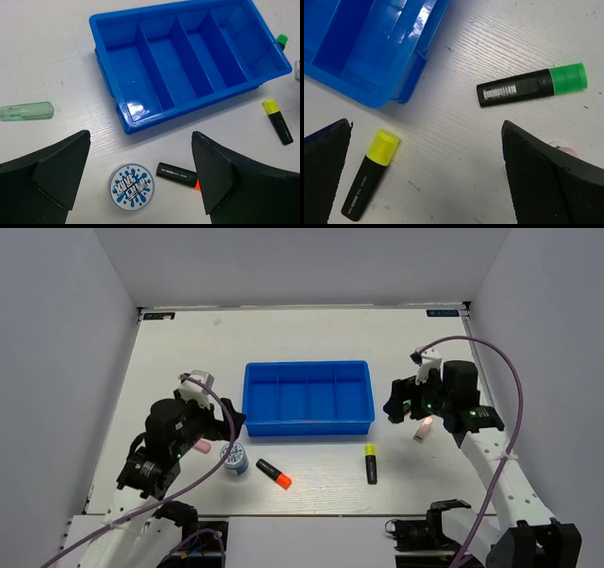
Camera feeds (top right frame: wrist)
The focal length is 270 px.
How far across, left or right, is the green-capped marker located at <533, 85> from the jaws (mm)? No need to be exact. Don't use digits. one hundred millimetres to the right
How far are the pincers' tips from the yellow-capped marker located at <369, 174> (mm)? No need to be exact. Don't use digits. one hundred sixty-nine millimetres
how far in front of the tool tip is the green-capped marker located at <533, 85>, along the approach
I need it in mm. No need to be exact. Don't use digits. ninety-four millimetres
